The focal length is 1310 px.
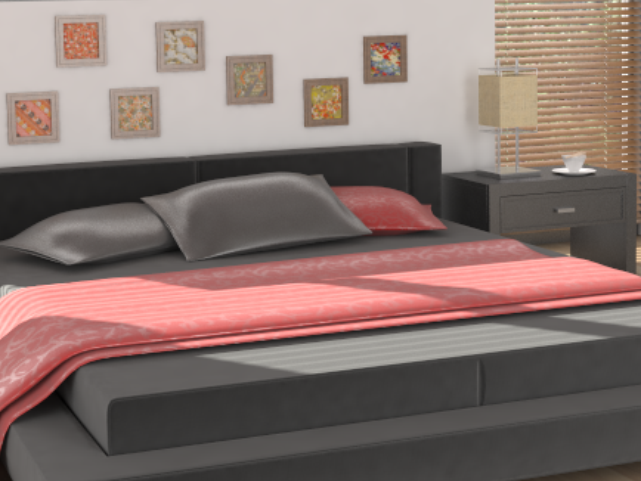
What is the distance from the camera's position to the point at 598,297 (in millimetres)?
3744

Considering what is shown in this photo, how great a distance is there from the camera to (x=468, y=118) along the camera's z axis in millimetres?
5760

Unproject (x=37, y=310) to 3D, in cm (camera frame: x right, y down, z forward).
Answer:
(-79, 20, 362)

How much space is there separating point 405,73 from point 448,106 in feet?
0.86

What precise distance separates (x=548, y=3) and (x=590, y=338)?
3.18 m

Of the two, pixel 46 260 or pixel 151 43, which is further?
pixel 151 43

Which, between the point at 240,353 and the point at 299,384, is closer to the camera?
the point at 299,384

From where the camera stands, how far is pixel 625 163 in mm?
6478

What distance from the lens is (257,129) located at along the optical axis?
537cm

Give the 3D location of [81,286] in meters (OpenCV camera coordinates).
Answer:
(-0.71, 0.14, 3.86)

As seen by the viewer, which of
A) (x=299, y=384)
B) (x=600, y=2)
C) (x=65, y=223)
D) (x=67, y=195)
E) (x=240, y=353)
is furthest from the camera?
(x=600, y=2)

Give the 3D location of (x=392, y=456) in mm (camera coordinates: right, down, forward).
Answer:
(155, 477, 2991)

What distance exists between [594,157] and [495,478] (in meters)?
3.54

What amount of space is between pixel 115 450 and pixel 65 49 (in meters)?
2.48

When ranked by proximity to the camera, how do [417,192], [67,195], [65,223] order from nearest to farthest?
[65,223], [67,195], [417,192]

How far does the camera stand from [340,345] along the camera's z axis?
3.31 m

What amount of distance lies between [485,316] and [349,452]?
0.81m

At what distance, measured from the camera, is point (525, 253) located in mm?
4352

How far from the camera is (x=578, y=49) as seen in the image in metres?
6.27

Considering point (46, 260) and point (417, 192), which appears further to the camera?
point (417, 192)

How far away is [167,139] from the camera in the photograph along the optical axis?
5219 millimetres

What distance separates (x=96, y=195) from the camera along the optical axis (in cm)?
494

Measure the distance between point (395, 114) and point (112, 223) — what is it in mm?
1623
